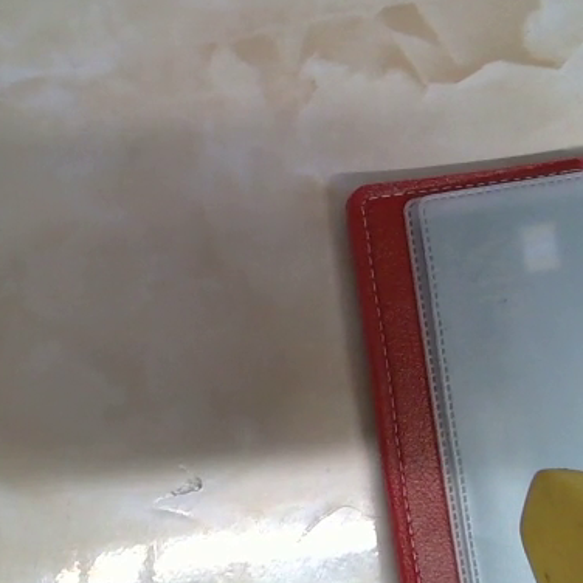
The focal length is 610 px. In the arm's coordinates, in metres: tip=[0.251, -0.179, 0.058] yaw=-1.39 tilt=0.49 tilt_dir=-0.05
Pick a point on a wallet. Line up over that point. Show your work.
Wallet: at (541, 300)
Spot straight below the gripper: (195, 425)
Gap right in the image: about 0.084 m
Gap up in the image: about 0.029 m
Image right, in the arm's axes = (cos(yaw), sin(yaw)) = (cos(-1.39), sin(-1.39)) = (0.180, -0.984)
Image up, in the arm's axes = (-sin(yaw), cos(yaw)) = (0.984, 0.180)
Move = gap right * image right + gap up * image up = 0.084 * (0.180, -0.984) + 0.029 * (0.984, 0.180) = (0.044, -0.077) m
New position = tip + move = (0.251, -0.179) + (0.044, -0.077) = (0.295, -0.256) m
Length of the move = sqrt(0.044^2 + (-0.077)^2) = 0.089 m
Lined up already (within 0.02 m)? 0.089 >= 0.02, so no
